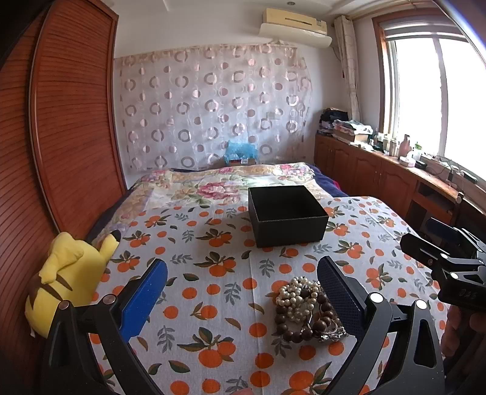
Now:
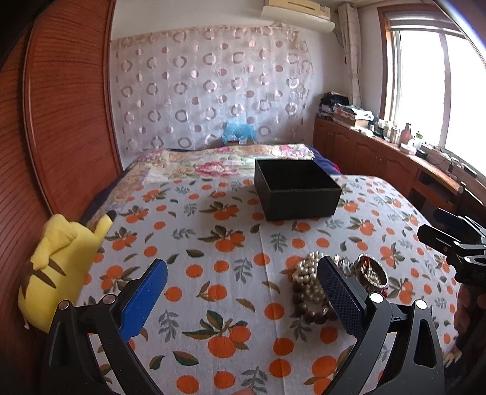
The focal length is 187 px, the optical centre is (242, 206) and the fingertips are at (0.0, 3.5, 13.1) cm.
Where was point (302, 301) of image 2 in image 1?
[283, 322]
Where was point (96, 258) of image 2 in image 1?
[103, 278]
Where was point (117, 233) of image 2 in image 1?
[122, 256]
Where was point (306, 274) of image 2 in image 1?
[287, 298]
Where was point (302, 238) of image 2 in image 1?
[289, 264]
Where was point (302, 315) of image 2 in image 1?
[282, 334]
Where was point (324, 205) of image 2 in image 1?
[312, 232]
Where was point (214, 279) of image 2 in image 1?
[207, 300]
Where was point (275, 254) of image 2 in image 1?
[263, 278]
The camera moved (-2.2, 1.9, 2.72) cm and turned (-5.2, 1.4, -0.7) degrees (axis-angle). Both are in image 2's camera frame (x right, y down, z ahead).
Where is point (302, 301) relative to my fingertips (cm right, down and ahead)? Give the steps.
Same point in image 1: (283, 322)
Lens distortion: significant, but it mostly cancels in the depth
Without the rotation = (283, 322) rotated by (5.2, -1.4, 0.7) degrees = (275, 300)
Disparity in x = 275 - 302 = -27 px
Pixels from centre = 275 - 242 = 33 px
Depth = (focal length × move right - pixels from centre × move ahead) / disparity = (187 × (-2.2) - 33 × 2.72) / (-27) = (-411.4 - 89.76) / (-27) = -501.16 / (-27) = 18.6 cm
Right of the camera ≈ 6.8 cm
Down from the camera ≈ 10.8 cm
Offset = (right, down, depth) - fingertips = (6.8, 10.8, 18.6) - (0.0, 3.5, 13.1) = (6.8, 7.3, 5.5) cm
Between the fingers? no
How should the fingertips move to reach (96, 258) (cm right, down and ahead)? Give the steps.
Same point in image 1: (103, 278)
Lens distortion: too large to triangulate
Depth by eye ≈ 21.6 cm
Right of the camera ≈ -22.6 cm
Down from the camera ≈ 8.0 cm
Offset = (right, down, depth) - fingertips = (-22.6, 8.0, 21.6) - (0.0, 3.5, 13.1) = (-22.6, 4.5, 8.5) cm
Between the fingers? no
